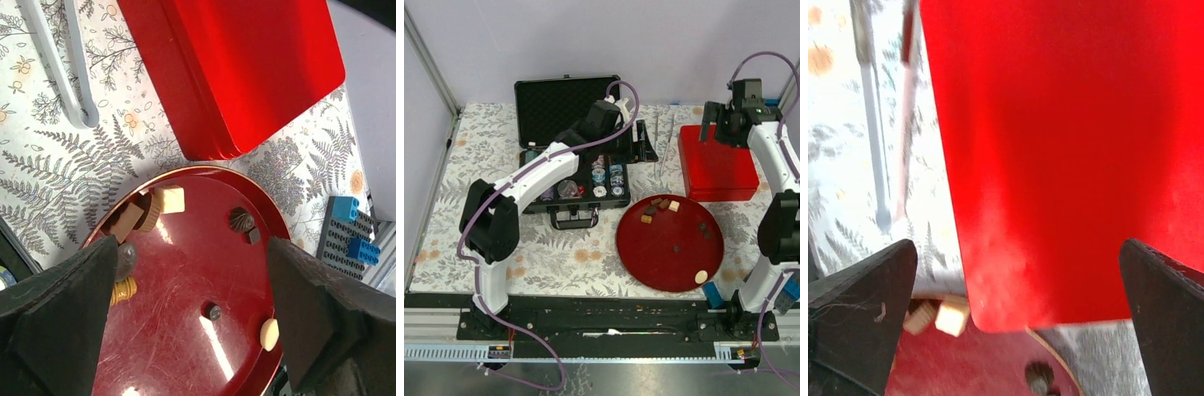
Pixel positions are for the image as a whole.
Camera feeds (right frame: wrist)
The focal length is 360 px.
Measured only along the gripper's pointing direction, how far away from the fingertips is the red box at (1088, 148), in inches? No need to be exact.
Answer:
4 in
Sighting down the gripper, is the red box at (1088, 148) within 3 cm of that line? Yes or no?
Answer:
no
